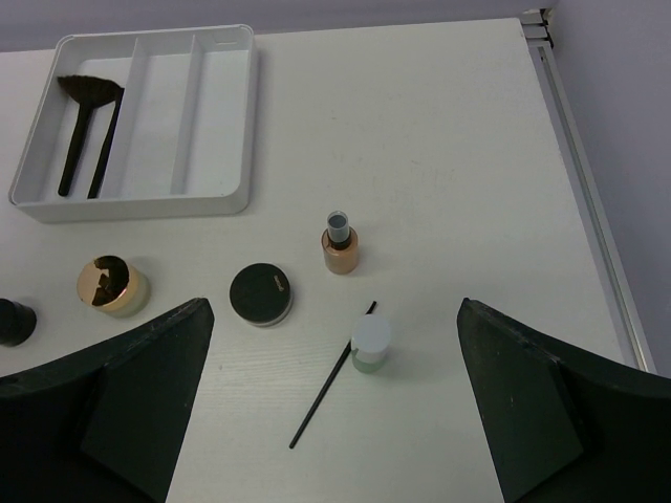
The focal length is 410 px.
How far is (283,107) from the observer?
0.55 m

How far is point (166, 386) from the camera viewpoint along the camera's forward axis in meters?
0.11

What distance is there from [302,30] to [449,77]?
244 millimetres

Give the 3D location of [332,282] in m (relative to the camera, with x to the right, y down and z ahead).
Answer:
(0.001, 0.035, 0.446)

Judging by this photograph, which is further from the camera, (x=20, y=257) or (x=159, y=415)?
(x=20, y=257)

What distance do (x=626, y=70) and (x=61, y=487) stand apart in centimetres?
61.8

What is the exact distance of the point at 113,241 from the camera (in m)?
0.48

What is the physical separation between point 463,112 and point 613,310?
29.1cm

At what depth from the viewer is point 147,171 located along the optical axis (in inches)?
20.09

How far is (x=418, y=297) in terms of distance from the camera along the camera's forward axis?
0.44 meters

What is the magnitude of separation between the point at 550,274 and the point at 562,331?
62 mm

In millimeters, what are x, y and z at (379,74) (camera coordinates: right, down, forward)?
(64, -238, 560)

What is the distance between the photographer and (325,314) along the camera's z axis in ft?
1.42

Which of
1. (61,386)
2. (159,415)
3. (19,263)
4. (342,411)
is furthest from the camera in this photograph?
(19,263)

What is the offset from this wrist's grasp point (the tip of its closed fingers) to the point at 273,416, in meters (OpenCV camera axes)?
(-0.056, 0.140, 0.247)

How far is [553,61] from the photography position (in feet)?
1.96

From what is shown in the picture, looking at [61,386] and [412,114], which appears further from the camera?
[412,114]

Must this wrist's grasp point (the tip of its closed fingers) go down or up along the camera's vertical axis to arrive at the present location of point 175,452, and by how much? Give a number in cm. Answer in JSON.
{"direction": "down", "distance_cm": 3.8}

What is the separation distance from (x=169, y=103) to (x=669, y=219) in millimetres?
609

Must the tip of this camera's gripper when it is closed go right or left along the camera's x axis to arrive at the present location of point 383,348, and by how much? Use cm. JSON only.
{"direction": "right", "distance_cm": 3.8}

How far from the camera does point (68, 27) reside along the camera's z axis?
2.036 feet

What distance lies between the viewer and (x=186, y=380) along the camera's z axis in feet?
0.41

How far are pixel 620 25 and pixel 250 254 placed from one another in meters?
0.51

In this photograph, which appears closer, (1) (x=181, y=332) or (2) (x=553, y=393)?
(2) (x=553, y=393)

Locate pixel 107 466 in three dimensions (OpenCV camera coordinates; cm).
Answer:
(-4.6, 4.5, 8.4)

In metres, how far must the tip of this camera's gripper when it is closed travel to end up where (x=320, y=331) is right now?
0.28

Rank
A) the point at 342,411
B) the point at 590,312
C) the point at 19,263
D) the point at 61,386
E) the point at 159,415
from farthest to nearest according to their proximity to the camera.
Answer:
1. the point at 19,263
2. the point at 590,312
3. the point at 342,411
4. the point at 159,415
5. the point at 61,386
